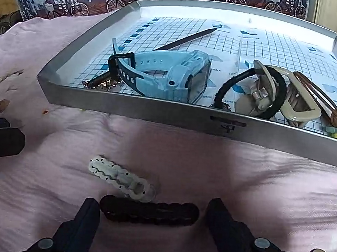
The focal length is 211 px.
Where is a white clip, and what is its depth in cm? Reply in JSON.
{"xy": [122, 179], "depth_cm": 13.1}
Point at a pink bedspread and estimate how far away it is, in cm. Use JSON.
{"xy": [276, 201], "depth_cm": 10.5}
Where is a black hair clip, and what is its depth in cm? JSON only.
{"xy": [150, 212], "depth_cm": 11.0}
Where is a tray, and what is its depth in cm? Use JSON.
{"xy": [294, 136], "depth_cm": 11.1}
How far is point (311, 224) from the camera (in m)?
0.091
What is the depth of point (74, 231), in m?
0.080
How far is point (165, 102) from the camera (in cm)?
13.4
